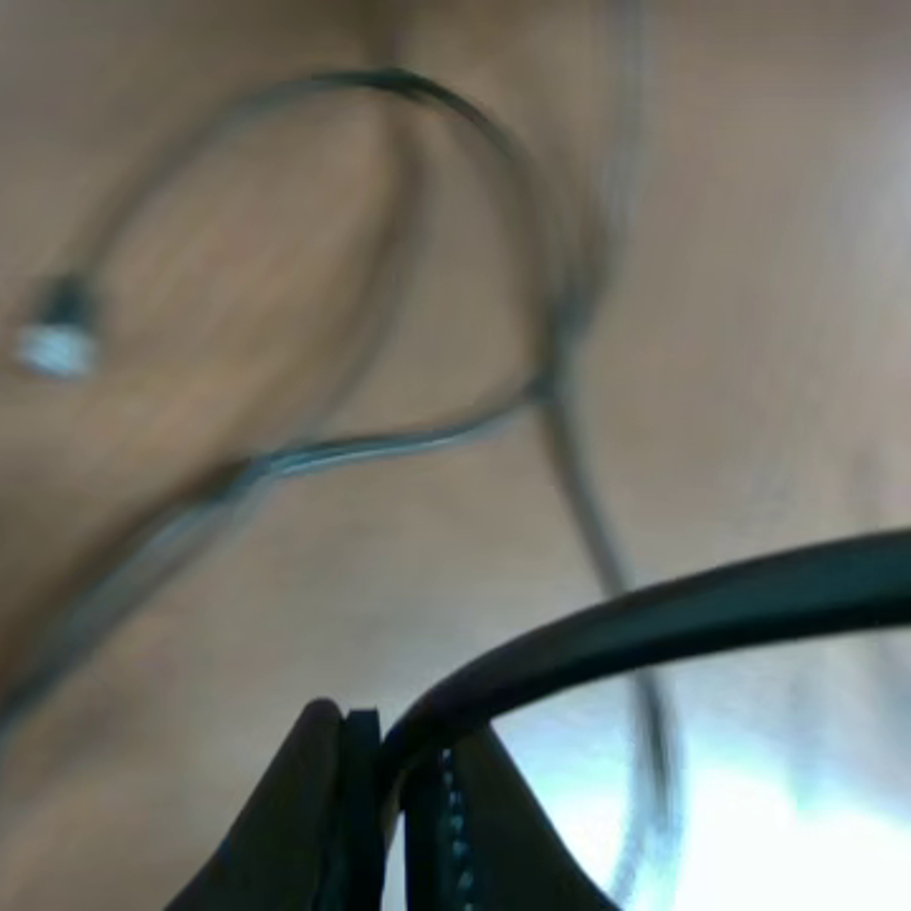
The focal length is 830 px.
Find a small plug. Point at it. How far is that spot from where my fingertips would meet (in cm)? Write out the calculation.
Where the fingertips would meet: pixel (389, 747), depth ≈ 9.5 cm
Small plug: pixel (56, 342), depth ≈ 24.5 cm
Forward = object depth - fingertip depth = 24.5 - 9.5 = 15.0 cm
Right of the fingertips ≈ -10.1 cm
Down from the fingertips ≈ -6.8 cm
Total distance = √(forward² + right² + down²) = √(15.0² + (-10.1)² + (-6.8)²) = 19.3 cm
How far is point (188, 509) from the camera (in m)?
0.240
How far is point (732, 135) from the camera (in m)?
0.312
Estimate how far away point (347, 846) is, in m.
0.074
